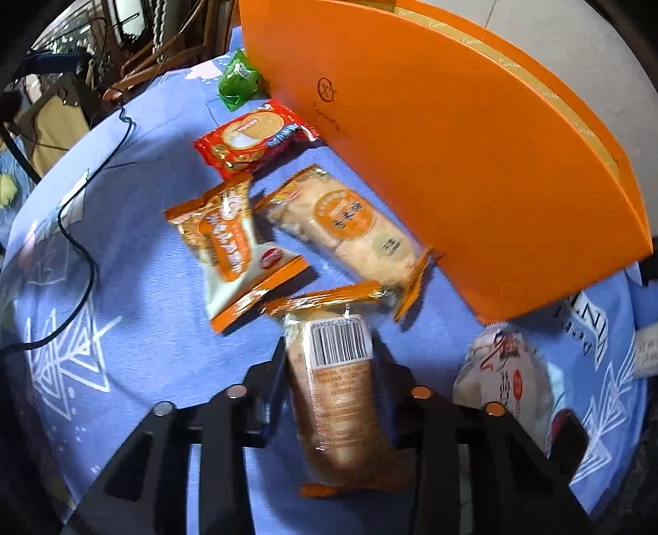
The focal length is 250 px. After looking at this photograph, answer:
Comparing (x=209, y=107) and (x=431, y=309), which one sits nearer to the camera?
(x=431, y=309)

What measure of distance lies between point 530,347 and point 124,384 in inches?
9.27

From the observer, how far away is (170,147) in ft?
0.581

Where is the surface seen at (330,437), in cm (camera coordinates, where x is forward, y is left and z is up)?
(9.2, 0.0, -6.6)

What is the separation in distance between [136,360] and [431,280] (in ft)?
0.626

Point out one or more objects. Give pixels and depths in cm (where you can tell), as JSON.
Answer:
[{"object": "orange box", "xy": [473, 165], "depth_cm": 8.4}, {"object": "pinkish clear pack", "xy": [510, 379]}, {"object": "barcode", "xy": [341, 342], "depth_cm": 10.6}]

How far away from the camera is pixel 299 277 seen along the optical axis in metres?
0.142

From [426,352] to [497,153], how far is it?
0.349ft

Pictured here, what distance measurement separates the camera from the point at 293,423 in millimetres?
115

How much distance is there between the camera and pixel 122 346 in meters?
0.119

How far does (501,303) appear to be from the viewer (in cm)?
11.2

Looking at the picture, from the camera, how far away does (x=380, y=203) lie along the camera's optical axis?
0.527 ft

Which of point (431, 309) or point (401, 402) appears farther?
point (431, 309)

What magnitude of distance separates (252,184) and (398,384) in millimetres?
153

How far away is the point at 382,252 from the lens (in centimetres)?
12.5

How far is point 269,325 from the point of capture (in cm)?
13.2

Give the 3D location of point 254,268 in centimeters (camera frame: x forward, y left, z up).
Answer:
(12.4, 3.8, 0.6)

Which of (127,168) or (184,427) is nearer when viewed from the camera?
(184,427)
